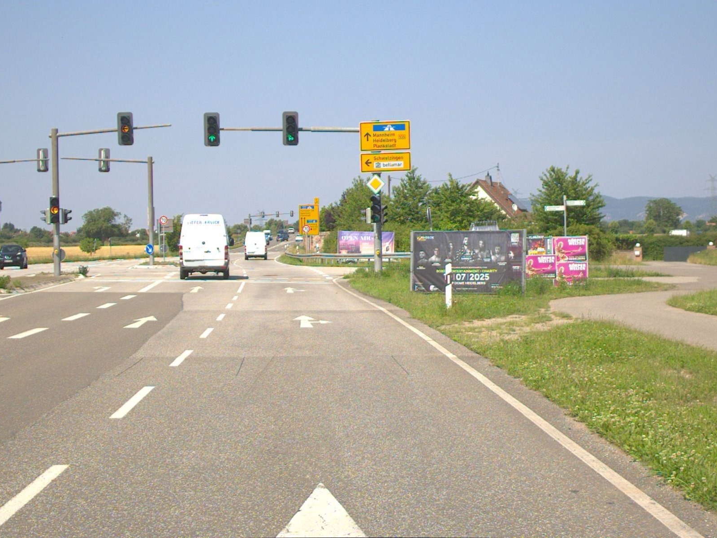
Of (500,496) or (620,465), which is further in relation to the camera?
(620,465)

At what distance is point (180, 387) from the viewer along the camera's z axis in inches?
649

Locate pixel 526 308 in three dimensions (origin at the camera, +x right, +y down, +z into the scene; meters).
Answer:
(3.85, 0.89, 35.17)

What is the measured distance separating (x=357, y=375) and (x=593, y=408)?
4.81m

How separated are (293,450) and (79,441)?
69.8 inches

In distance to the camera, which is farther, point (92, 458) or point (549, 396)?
point (549, 396)

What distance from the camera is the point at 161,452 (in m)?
11.2

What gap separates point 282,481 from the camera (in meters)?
9.85

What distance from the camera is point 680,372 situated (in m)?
17.9

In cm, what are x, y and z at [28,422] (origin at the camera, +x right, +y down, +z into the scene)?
(-282, 129, 1309)

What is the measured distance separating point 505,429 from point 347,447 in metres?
1.85

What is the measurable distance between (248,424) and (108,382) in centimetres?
444

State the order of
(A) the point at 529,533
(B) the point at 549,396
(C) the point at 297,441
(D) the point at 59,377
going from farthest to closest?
1. (D) the point at 59,377
2. (B) the point at 549,396
3. (C) the point at 297,441
4. (A) the point at 529,533

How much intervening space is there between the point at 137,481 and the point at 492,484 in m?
2.27

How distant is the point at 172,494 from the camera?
30.8ft

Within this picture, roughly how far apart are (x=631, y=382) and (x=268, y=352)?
270 inches

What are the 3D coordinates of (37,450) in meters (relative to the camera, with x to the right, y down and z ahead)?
(-2.37, 1.33, 11.31)

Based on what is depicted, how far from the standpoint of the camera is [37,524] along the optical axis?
27.6 ft

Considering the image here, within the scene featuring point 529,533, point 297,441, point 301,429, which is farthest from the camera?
point 301,429

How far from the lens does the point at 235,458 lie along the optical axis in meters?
10.9

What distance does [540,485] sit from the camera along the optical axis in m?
9.66

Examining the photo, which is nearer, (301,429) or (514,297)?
(301,429)

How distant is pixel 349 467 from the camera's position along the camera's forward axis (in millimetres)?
10513
